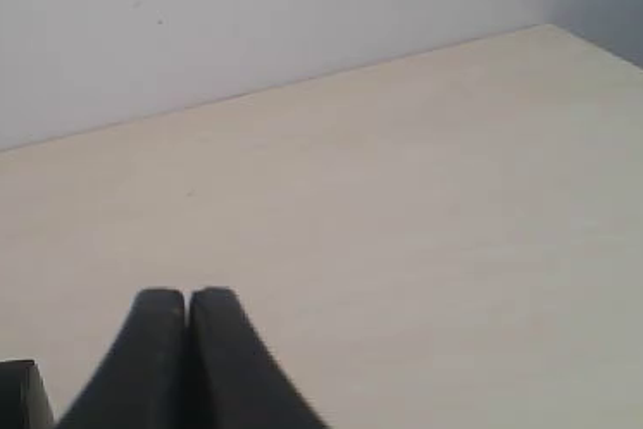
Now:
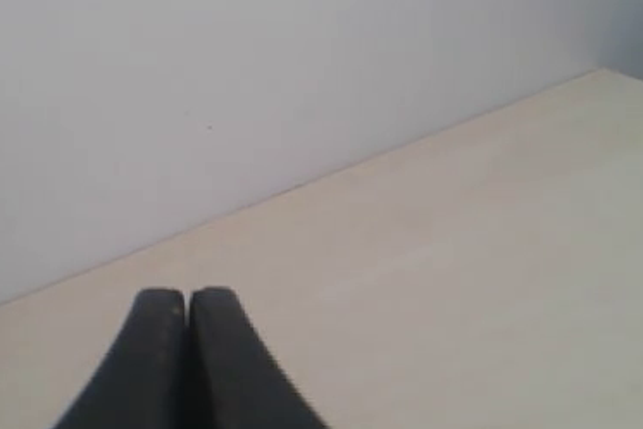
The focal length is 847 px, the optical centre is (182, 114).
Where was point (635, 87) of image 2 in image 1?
[581, 45]
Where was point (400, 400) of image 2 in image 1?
[314, 306]
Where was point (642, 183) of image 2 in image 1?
[573, 136]
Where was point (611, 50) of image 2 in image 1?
[565, 6]
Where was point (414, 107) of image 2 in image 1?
[368, 33]
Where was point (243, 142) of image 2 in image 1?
[196, 41]
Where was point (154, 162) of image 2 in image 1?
[103, 48]
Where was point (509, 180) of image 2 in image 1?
[448, 116]
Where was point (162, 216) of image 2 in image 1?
[103, 103]
